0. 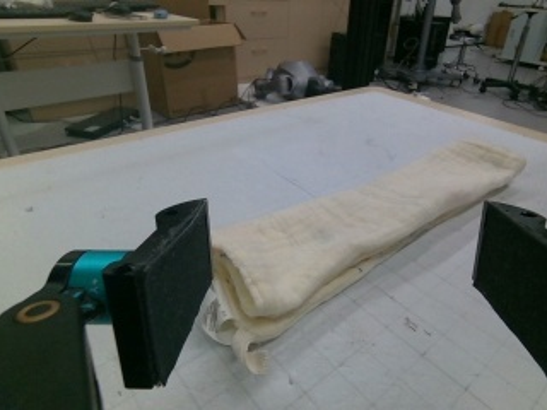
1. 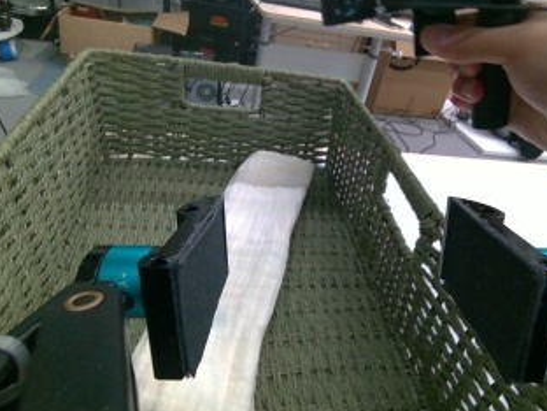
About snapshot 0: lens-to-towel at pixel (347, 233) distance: 0.238 metres.
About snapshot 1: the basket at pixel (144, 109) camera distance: 0.402 metres.
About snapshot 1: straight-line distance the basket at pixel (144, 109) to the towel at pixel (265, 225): 0.181 metres.
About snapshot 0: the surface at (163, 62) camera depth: 2.195 metres.
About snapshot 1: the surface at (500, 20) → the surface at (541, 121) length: 0.070 metres.
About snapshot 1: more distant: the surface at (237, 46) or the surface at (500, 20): The surface at (237, 46).
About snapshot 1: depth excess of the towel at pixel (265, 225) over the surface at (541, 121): 0.116 metres.
